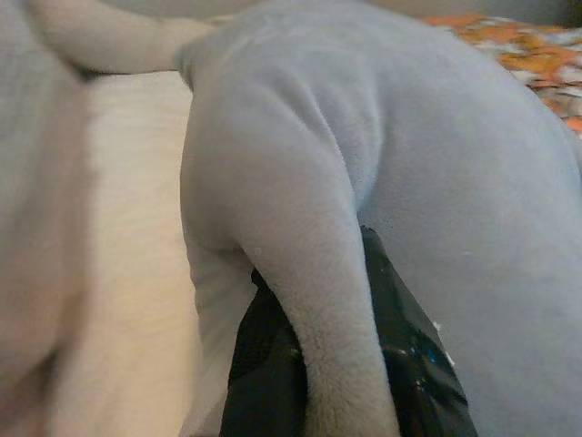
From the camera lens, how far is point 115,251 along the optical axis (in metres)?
0.441

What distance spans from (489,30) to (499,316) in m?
1.450

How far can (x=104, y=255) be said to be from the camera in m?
0.435

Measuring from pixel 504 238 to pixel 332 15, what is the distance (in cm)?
11.1

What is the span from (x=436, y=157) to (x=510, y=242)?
3.2 cm

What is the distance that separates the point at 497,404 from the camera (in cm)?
7.9

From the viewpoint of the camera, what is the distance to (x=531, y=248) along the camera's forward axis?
10.5cm

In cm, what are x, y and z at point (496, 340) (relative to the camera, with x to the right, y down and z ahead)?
(4.7, 2.8, 8.8)

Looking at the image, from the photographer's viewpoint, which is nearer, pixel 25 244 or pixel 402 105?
pixel 402 105

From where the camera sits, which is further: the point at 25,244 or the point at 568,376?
the point at 25,244

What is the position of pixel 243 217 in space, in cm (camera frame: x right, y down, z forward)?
(-1.1, -0.1, 7.5)

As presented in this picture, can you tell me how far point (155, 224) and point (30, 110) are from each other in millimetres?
273

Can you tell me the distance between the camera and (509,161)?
119 millimetres

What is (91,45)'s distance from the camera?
35.15 inches

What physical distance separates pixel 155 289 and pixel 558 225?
37.1 centimetres

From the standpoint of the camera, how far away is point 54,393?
310 mm

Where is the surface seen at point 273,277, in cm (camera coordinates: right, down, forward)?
(-0.4, 1.0, 6.6)

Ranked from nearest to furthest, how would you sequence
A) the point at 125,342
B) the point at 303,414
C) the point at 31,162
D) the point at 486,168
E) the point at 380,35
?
the point at 303,414, the point at 486,168, the point at 380,35, the point at 125,342, the point at 31,162

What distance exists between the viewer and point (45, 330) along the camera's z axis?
325mm

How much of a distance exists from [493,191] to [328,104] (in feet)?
0.184

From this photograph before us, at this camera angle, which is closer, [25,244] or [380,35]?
[380,35]

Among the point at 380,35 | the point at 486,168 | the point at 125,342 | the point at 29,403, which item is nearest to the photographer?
the point at 486,168

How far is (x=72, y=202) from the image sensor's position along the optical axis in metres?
0.502
